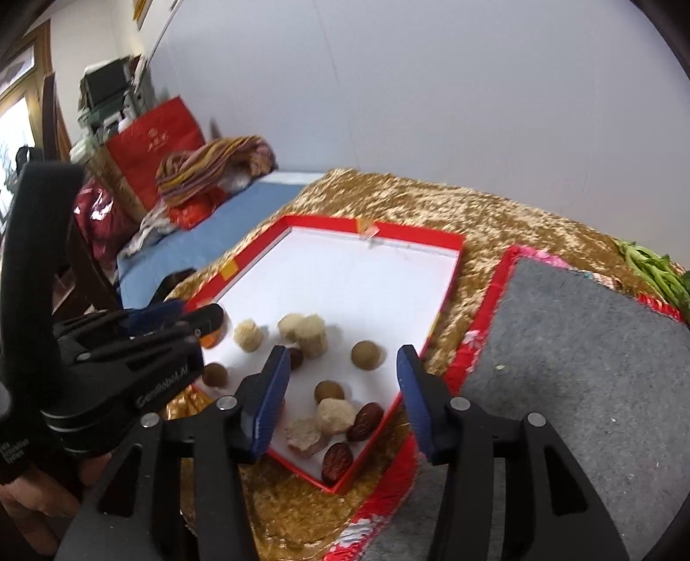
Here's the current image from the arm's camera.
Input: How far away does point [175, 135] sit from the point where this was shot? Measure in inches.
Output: That's 23.4 in.
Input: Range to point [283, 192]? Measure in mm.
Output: Close to 540 mm.
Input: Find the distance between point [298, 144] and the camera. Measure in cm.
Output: The depth is 56.8 cm.
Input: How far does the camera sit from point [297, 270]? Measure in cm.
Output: Close to 32.6 cm.
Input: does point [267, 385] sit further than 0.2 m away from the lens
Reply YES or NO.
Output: NO
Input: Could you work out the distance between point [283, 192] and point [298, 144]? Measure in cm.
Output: Around 13.6 cm, point to point.
